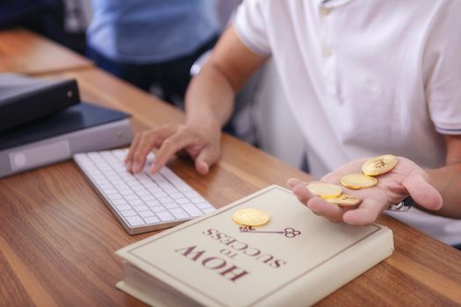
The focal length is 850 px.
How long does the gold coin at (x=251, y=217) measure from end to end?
0.041 m
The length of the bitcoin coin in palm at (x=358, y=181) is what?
0.042 m
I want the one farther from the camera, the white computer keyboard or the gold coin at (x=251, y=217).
the white computer keyboard
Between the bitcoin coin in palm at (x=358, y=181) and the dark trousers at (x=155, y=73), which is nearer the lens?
the bitcoin coin in palm
